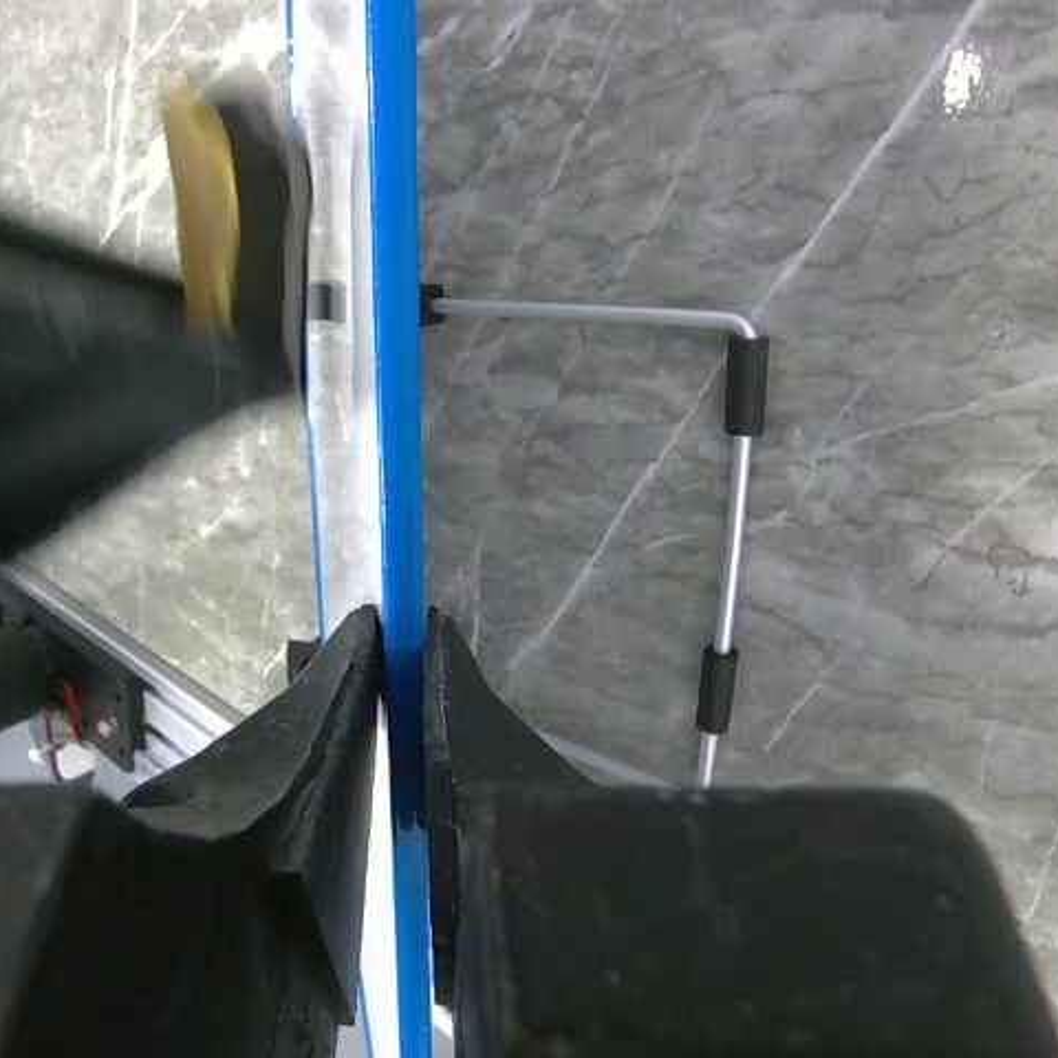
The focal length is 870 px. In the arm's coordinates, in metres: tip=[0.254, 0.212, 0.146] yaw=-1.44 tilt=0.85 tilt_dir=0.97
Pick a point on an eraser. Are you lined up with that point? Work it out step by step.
Eraser: at (208, 199)
Going straight down, the gripper lands at: (727, 465)
Offset right in the picture ≈ -0.058 m
Offset up in the picture ≈ 0.071 m
Picture right, in the arm's axes = (cos(yaw), sin(yaw)) = (cos(-1.44), sin(-1.44)) = (0.130, -0.991)
Picture up, in the arm's axes = (-sin(yaw), cos(yaw)) = (0.991, 0.130)
Move = offset right * picture right + offset up * picture up = -0.058 * (0.130, -0.991) + 0.071 * (0.991, 0.130) = (0.063, 0.067) m
New position = tip + move = (0.254, 0.212) + (0.063, 0.067) = (0.317, 0.279) m
Length of the move = sqrt(0.063^2 + 0.067^2) = 0.092 m
Lined up (within 0.02 m)? 0.092 >= 0.02, so no
